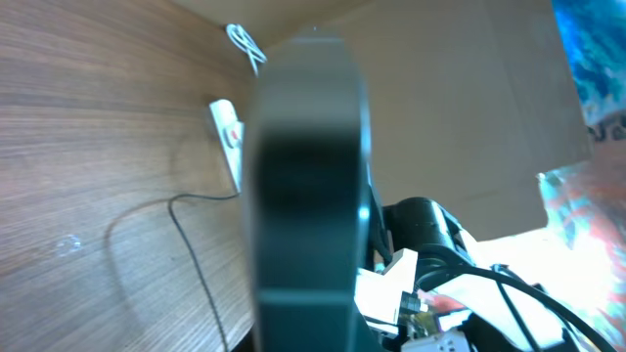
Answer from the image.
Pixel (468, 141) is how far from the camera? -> 0.899 meters
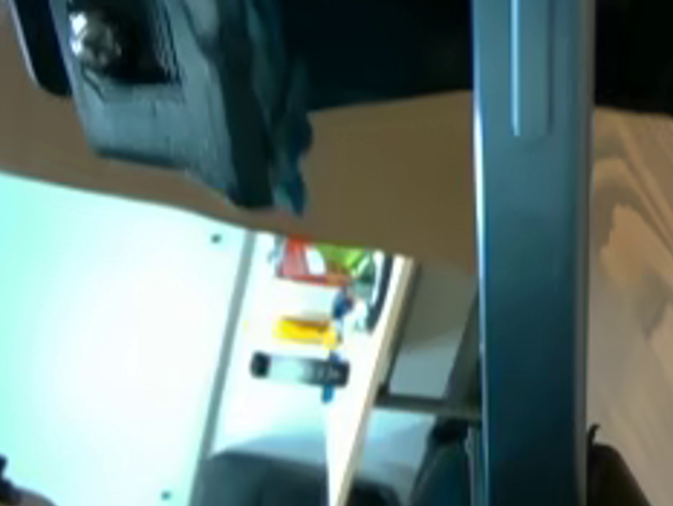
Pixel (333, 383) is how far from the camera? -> 2.479 meters
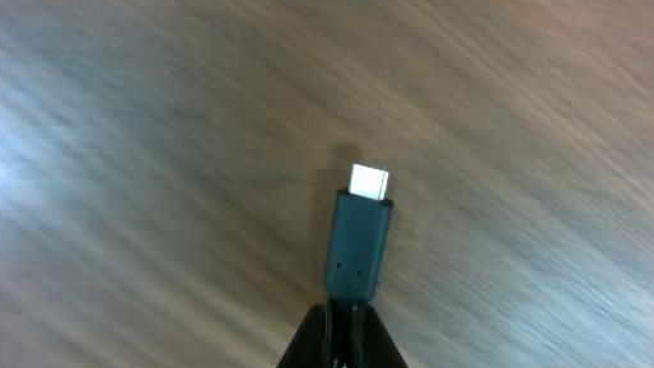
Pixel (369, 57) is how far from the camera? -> 0.089 meters
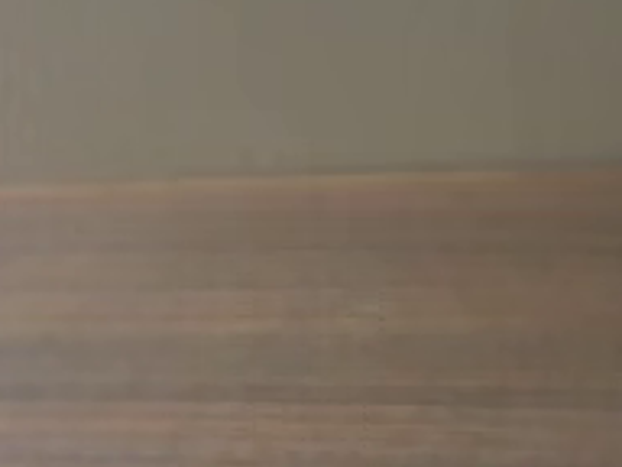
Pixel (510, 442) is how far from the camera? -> 0.396 meters
